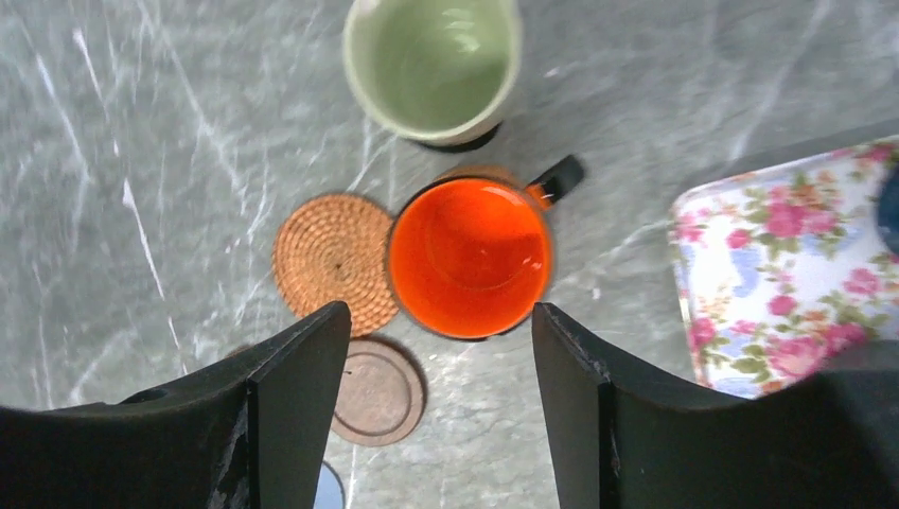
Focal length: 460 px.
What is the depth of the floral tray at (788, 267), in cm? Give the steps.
True span ~ 13.6 cm
Edges: (775, 166), (822, 361)
Span in the image = sqrt((822 - 775)**2 + (361 - 166)**2) = 201 px
Depth = focal length * true span / span in the image = 460 * 13.6 / 201 = 31.1 cm
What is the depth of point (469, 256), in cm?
31.6
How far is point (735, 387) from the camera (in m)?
0.32
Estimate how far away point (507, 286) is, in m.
0.30
